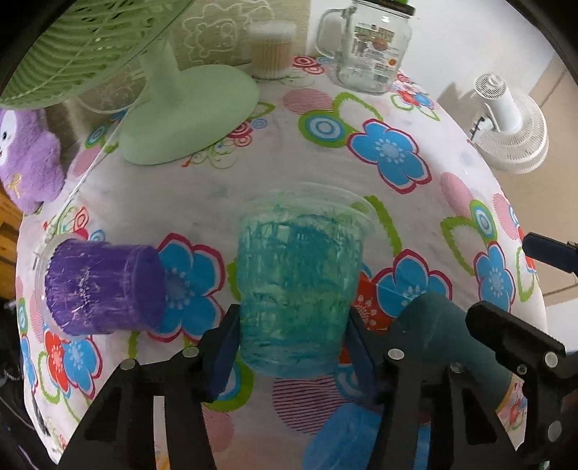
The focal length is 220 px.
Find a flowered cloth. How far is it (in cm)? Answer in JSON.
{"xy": [253, 174], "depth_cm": 16.9}
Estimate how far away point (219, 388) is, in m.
0.071
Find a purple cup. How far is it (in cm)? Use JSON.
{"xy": [103, 287], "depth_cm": 8.7}
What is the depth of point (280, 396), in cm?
12.2
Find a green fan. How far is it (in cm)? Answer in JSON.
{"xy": [188, 116], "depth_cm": 16.7}
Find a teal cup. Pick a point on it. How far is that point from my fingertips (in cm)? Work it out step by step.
Where the fingertips would meet: pixel (290, 309), depth ~ 13.1 cm
Teal cup: pixel (300, 286), depth ~ 9.0 cm
Forward = object depth - fingertip depth = 9.0 - 13.1 = -4.1 cm
Right of the fingertips ~ 0.4 cm
Down from the fingertips ~ -2.1 cm
Distance = sqrt(forward**2 + right**2 + down**2) = sqrt((-4.1)**2 + 0.4**2 + (-2.1)**2) = 4.6 cm
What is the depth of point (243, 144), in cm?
17.9
